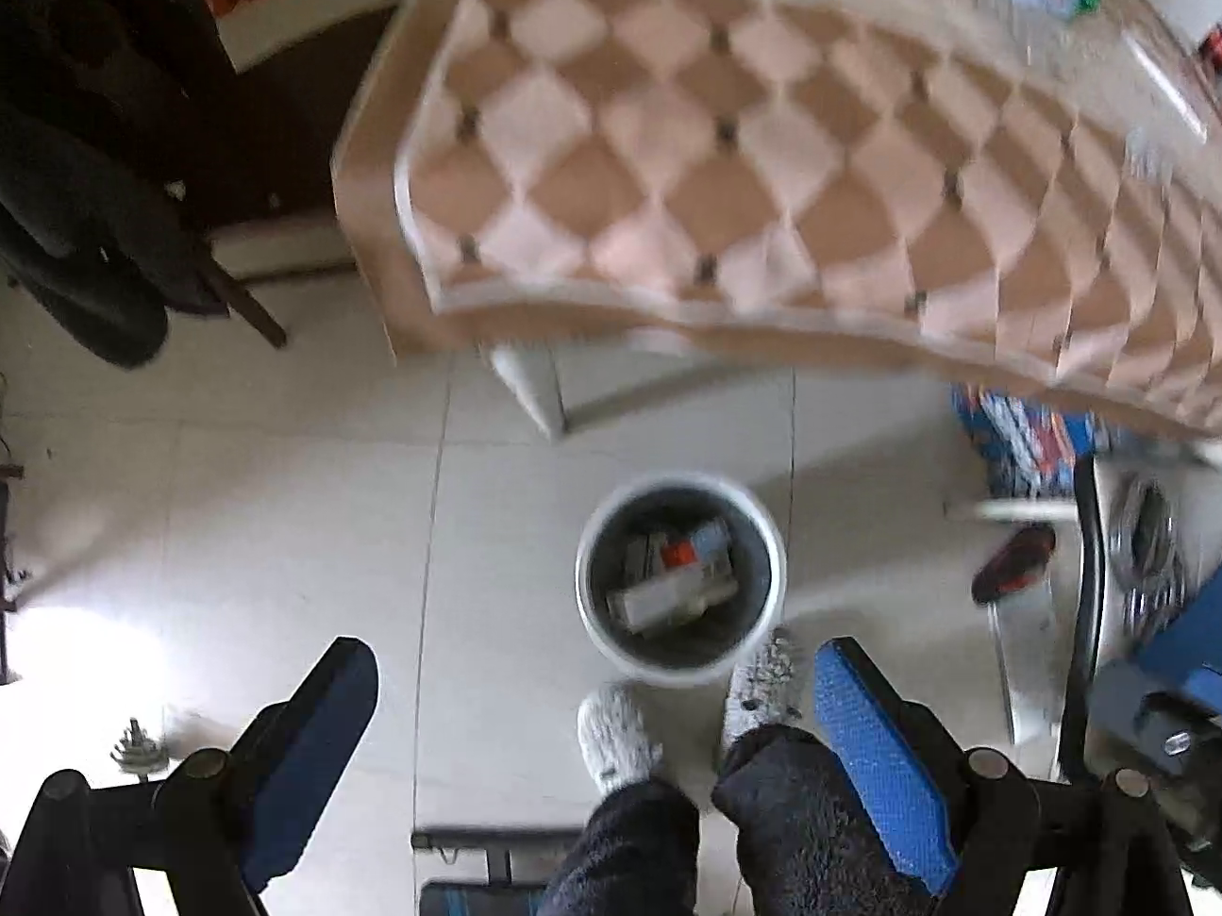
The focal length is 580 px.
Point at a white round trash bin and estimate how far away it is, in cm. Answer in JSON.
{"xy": [760, 619], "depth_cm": 64.0}
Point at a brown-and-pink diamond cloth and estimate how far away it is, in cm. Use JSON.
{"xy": [774, 162], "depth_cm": 21.1}
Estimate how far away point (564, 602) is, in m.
0.90
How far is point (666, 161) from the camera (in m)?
0.21
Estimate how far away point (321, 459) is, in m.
0.94
